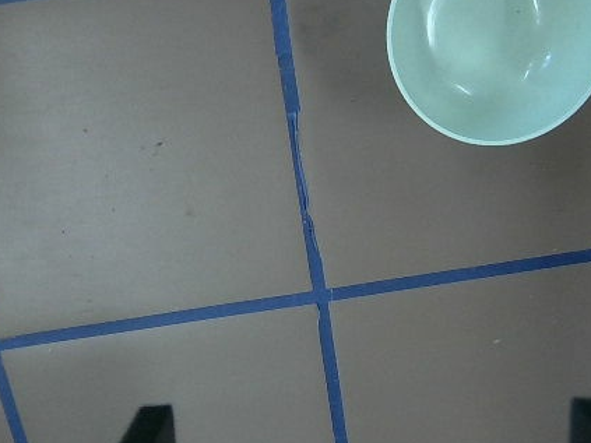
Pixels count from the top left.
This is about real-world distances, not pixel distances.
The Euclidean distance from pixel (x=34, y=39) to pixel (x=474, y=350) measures 383 mm.
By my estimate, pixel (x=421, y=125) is 441 mm from the camera.
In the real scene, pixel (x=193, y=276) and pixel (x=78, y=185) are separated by 102 mm, point to point.
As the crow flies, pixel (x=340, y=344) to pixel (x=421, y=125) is 176 mm.
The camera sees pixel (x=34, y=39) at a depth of 422 mm.
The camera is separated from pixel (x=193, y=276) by 478 mm.
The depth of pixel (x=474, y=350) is 499 mm.
